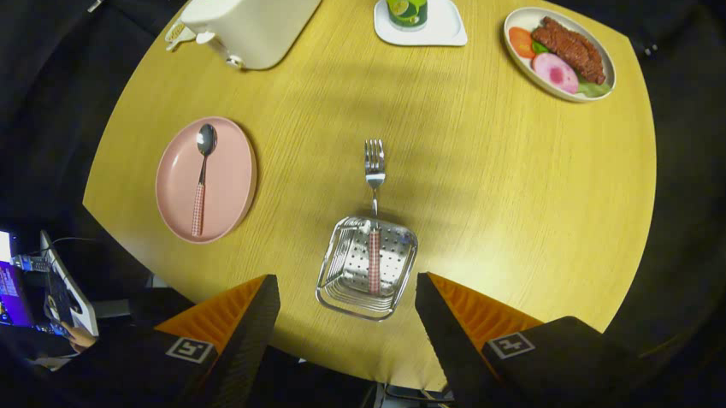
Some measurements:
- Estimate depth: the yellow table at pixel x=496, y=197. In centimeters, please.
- 30.4 cm
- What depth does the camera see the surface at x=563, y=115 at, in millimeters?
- 291 mm
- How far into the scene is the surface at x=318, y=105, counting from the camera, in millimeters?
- 363 mm
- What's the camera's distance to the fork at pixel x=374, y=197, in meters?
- 0.329 m
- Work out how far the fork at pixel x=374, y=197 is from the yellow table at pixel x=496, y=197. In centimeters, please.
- 14.5 cm
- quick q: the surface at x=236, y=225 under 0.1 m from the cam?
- no
